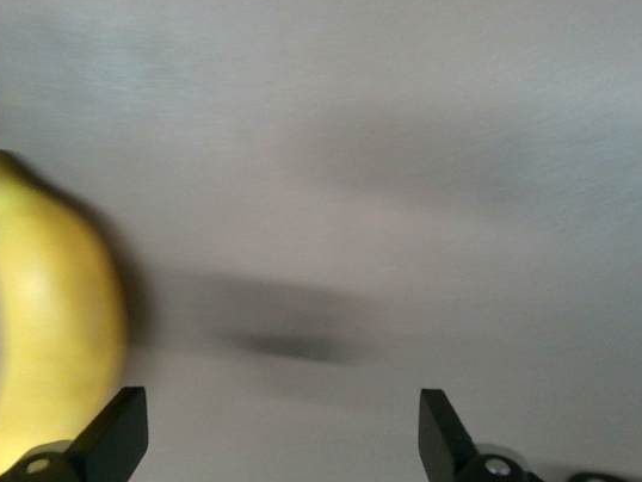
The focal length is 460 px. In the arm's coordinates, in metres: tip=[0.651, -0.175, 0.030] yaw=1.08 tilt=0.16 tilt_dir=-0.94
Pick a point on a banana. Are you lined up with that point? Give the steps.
Banana: pixel (54, 296)
Where the gripper would land: (292, 366)
Error right in the picture ≈ -0.079 m
Error up in the picture ≈ 0.043 m
Picture right, in the arm's axes = (cos(yaw), sin(yaw)) = (cos(1.08), sin(1.08)) = (0.471, 0.882)
Picture up, in the arm's axes = (-sin(yaw), cos(yaw)) = (-0.882, 0.471)
Move = error right * picture right + error up * picture up = -0.079 * (0.471, 0.882) + 0.043 * (-0.882, 0.471) = (-0.075, -0.049) m
Goal = tip + move = (0.651, -0.175) + (-0.075, -0.049) = (0.576, -0.224) m
Length of the move = sqrt((-0.075)^2 + (-0.049)^2) = 0.090 m
Lined up (within 0.02 m)? 0.090 >= 0.02, so no
